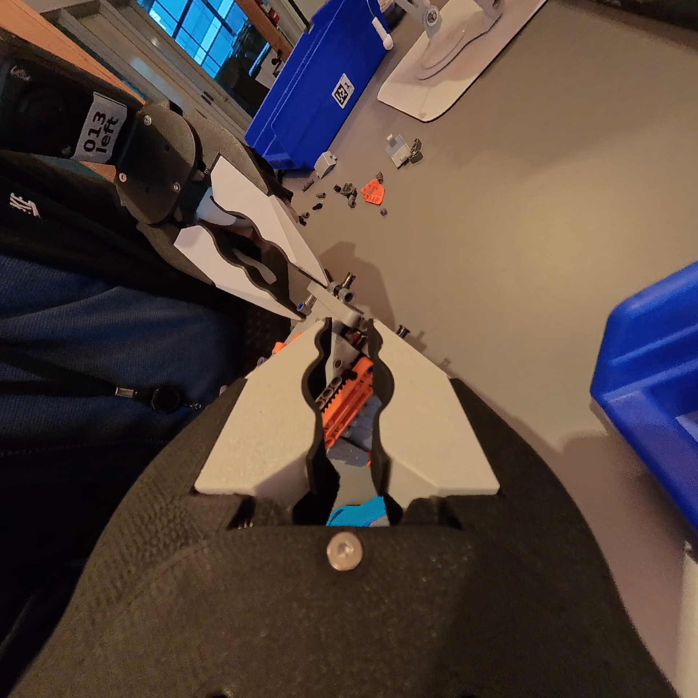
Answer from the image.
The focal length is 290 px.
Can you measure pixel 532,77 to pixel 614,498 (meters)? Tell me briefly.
Measured in 3D, the distance from pixel 532,77 to pixel 614,498 is 0.357 meters.

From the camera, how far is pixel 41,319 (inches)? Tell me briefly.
The distance from the camera to pixel 41,319 is 10.6 inches.

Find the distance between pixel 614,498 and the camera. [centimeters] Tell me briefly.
Pixel 614,498 sits 14.1 centimeters from the camera.

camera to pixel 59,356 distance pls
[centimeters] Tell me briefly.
The camera is separated from pixel 59,356 by 27.5 centimeters.

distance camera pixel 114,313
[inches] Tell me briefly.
Along the camera's viewing axis, pixel 114,313 is 12.3 inches out.

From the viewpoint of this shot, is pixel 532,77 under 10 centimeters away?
No.

